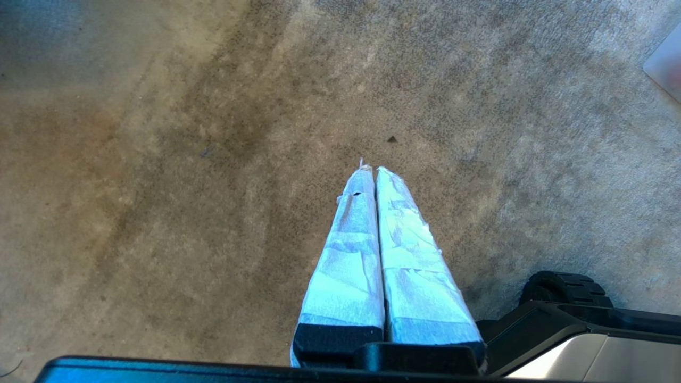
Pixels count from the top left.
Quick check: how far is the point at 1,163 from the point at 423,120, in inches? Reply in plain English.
About 26.0 in, straight-line.
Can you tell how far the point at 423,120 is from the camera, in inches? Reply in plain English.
Estimated at 20.9 in.
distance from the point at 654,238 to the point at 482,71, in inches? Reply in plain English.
Around 15.3 in.
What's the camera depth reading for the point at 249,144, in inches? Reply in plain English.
Its depth is about 20.9 in.
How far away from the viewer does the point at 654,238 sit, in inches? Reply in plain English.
Its depth is about 21.6 in.
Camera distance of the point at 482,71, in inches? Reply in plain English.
20.6 in, roughly.
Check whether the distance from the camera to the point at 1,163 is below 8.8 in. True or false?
False
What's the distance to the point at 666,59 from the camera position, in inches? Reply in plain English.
20.3 in.
